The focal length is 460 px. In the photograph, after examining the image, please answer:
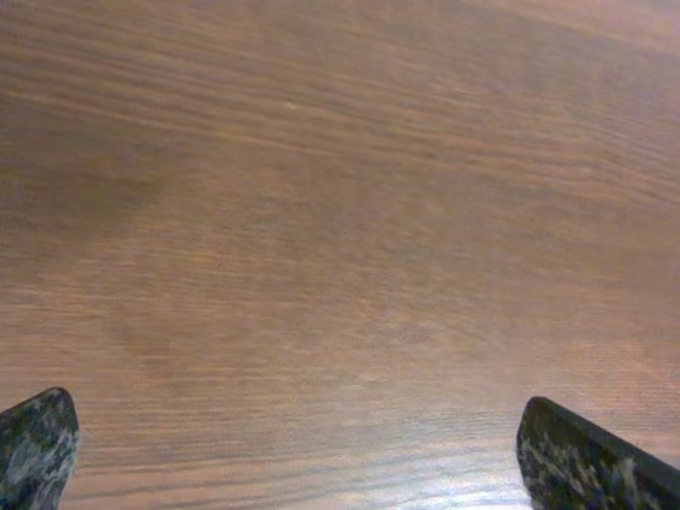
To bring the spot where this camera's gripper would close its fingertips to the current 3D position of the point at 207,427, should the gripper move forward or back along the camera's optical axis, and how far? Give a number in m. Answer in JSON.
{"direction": "forward", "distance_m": 0.085}

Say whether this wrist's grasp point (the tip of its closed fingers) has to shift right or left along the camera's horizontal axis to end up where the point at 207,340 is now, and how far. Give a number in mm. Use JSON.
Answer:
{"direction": "left", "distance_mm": 47}

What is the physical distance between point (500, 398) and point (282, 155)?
156mm

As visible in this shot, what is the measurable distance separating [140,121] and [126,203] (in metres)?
0.037

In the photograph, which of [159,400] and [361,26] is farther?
[361,26]

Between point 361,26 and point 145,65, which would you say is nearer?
point 145,65

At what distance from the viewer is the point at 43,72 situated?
183 mm

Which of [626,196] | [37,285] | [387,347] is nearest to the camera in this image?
[37,285]

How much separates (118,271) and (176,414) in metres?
0.061

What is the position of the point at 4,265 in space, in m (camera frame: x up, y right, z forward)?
(-0.004, -0.128, 0.165)

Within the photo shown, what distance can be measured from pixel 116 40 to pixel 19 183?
2.99 inches

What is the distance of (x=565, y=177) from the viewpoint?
26.6 cm

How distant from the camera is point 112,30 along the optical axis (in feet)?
0.641

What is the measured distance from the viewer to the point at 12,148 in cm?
17.4

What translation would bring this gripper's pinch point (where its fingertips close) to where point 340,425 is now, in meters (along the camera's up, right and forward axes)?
(-0.040, 0.008, 0.103)

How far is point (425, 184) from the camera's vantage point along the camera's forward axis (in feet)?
0.768

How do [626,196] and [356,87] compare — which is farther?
[626,196]

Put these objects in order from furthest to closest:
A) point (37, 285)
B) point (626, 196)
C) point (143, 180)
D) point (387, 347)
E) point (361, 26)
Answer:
point (626, 196) → point (361, 26) → point (387, 347) → point (143, 180) → point (37, 285)

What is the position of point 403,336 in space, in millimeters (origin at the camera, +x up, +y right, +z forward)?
(-38, 29, 215)

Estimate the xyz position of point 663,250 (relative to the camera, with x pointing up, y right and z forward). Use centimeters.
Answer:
(0.3, 18.9, 28.1)

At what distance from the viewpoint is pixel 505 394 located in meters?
0.228

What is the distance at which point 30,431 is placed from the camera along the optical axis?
74 mm

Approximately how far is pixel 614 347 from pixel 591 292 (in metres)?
0.031

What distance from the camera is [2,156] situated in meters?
0.172

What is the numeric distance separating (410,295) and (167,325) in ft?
0.360

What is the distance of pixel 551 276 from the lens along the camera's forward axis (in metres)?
0.250

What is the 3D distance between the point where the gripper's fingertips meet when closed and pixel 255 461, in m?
0.105
